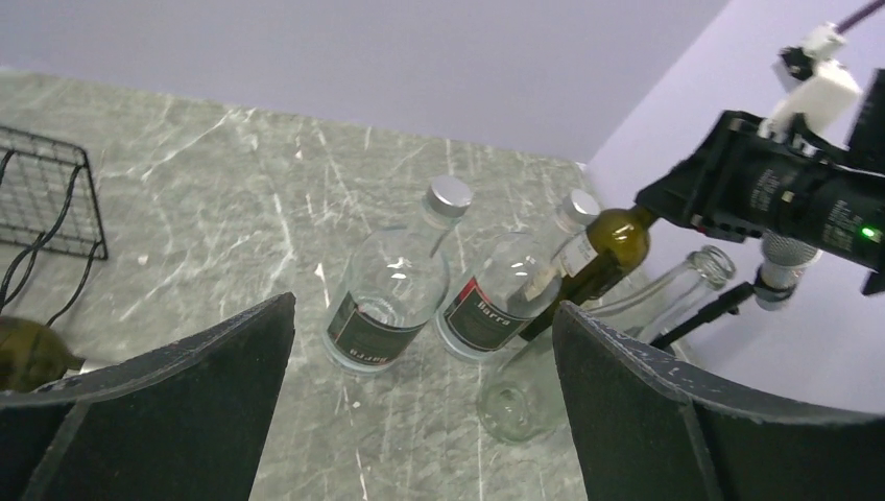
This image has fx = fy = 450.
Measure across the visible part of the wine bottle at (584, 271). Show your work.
Physical span: about 21.2 cm
Edge pixels: (520, 332), (649, 212)
Span in the image = sqrt((649 - 520)^2 + (332 - 212)^2) = 176 px
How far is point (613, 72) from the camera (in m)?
0.80
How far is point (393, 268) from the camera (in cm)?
37.8
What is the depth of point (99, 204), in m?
0.47
